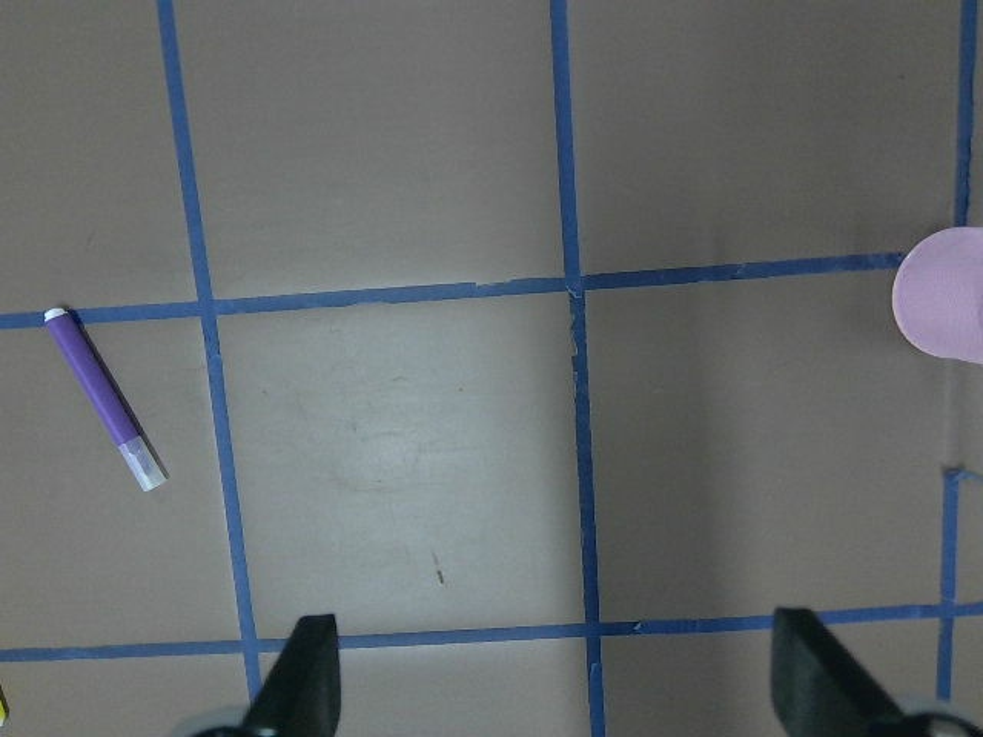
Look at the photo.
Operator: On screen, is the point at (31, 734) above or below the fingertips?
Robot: below
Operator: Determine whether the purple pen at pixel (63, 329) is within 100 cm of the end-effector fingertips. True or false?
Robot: true
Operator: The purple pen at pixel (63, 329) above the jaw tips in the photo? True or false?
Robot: true
